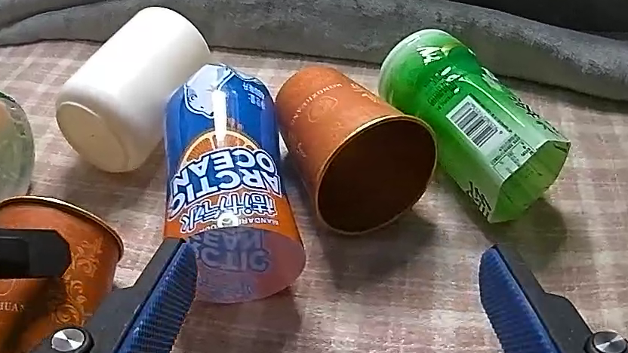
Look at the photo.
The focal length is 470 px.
Q1. how wide the blue-orange can at x=228, y=203 is?
1) 12.3 centimetres
2) 8.1 centimetres
3) 5.3 centimetres
A1. 3

Q2. Would the green bottle at x=497, y=148 go between two walls 2 centimetres apart?
1) Yes
2) No
A2. 2

Q3. From this vantage point, how far off is the orange paper cup at x=367, y=158?
1) 39.5 centimetres
2) 26.9 centimetres
3) 18.4 centimetres
4) 12.5 centimetres
A3. 2

Q4. depth check: the grey blanket at x=300, y=19 vs the blue-orange can at x=228, y=203, which is farther
1) the grey blanket
2) the blue-orange can
A4. 1

Q5. Give the depth of the green bottle at x=497, y=148 relative to the camera.
1) 22.5 centimetres
2) 13.3 centimetres
A5. 1

